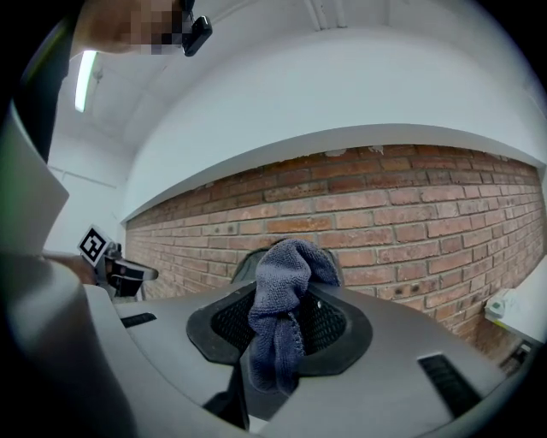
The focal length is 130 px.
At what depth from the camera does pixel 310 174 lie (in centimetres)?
43.6

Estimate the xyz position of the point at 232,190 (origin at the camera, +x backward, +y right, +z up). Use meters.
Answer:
(-0.560, -0.208, 0.123)

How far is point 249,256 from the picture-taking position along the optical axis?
0.385 meters

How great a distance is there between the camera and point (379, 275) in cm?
30.6

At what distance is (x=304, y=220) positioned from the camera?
16.57 inches

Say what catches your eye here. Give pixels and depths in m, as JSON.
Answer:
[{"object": "cloth", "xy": [282, 308], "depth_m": 0.075}]

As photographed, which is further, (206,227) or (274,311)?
(206,227)

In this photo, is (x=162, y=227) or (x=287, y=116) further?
(x=162, y=227)

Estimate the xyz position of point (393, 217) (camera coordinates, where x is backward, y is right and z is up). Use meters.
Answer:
(-0.317, 0.347, 0.000)

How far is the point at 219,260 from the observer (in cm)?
52.8

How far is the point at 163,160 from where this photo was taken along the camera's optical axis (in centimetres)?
65.3

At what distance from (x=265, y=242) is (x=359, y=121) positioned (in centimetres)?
47.2

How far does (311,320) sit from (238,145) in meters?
0.468

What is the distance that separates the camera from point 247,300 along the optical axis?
0.259ft

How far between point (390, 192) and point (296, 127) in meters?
0.347

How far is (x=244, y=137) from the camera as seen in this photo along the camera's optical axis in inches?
15.10

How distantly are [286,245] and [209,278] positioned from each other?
0.612 meters

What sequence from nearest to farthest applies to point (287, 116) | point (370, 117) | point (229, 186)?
point (370, 117) < point (287, 116) < point (229, 186)
